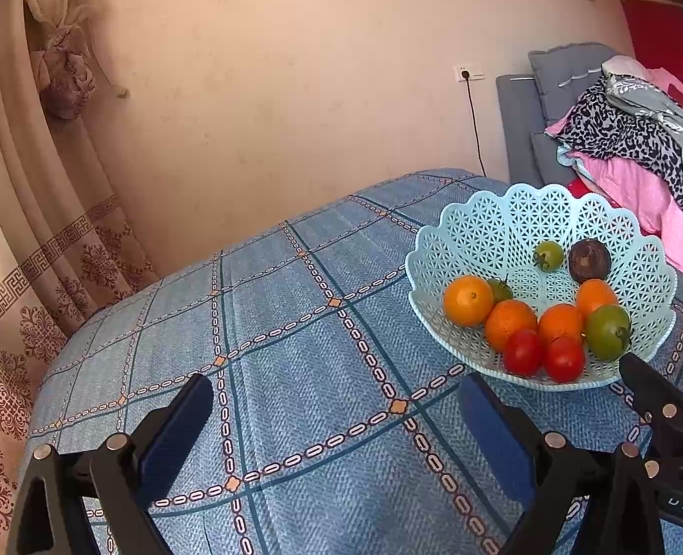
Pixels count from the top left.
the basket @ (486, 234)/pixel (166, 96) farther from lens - pixel (166, 96)
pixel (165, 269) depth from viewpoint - 108.1 cm
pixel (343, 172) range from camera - 115.5 cm
